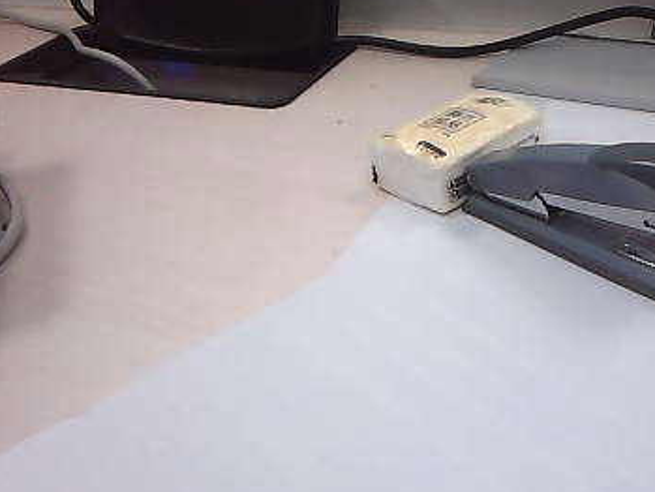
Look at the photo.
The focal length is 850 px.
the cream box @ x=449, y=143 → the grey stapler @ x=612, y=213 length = 3.9 in
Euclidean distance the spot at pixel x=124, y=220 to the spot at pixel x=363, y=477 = 9.1 in
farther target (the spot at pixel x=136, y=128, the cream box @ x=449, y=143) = The spot at pixel x=136, y=128
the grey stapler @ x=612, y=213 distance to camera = 13.6 in
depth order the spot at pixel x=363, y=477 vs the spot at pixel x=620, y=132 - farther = The spot at pixel x=620, y=132
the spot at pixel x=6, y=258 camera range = 17.6 in
